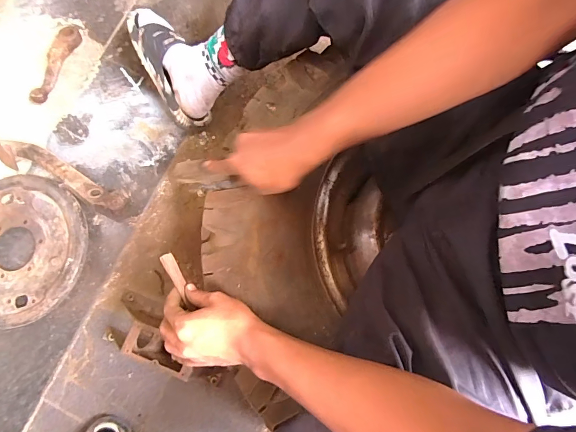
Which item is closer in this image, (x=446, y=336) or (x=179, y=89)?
(x=446, y=336)

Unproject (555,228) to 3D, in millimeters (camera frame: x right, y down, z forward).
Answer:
(214, 11, 290)

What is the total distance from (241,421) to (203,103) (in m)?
0.602

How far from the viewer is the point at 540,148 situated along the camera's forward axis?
275mm

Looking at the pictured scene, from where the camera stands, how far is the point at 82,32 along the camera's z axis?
2.767 ft

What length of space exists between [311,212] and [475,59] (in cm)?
29.4

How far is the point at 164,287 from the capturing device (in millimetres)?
675

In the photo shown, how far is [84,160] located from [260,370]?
628mm

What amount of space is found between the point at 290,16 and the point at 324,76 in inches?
3.93

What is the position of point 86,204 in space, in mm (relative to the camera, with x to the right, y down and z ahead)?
(-392, -22, 684)

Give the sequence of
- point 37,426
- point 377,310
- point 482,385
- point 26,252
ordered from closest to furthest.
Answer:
point 482,385
point 377,310
point 37,426
point 26,252

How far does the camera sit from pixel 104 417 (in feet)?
1.936

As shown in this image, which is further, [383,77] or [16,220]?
[16,220]

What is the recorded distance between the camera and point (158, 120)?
2.562 ft

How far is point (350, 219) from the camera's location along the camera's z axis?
586 mm

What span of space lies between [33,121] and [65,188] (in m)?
0.200

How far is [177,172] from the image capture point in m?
0.558

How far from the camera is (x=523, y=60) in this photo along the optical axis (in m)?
0.310

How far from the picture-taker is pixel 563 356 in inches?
11.16

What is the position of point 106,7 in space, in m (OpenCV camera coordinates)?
(-0.430, -0.492, 0.861)

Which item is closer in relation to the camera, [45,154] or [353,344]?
[353,344]

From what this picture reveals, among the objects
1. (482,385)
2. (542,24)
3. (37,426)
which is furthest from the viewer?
(37,426)

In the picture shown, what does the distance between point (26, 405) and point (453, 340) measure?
2.361 feet
